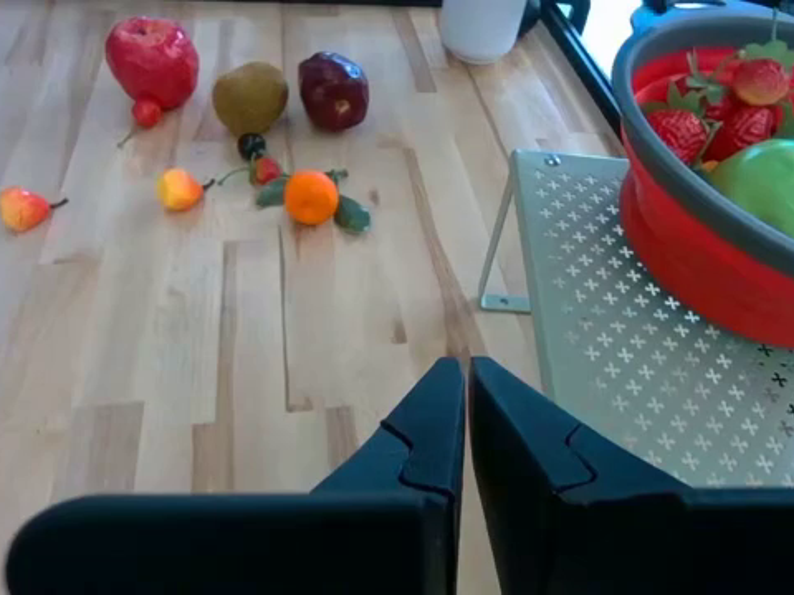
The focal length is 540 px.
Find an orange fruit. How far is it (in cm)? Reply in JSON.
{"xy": [313, 195], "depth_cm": 42.6}
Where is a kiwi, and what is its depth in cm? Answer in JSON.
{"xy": [250, 91], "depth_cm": 47.7}
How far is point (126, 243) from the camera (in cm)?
41.5
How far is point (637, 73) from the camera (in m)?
0.252
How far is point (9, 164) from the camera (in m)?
0.451
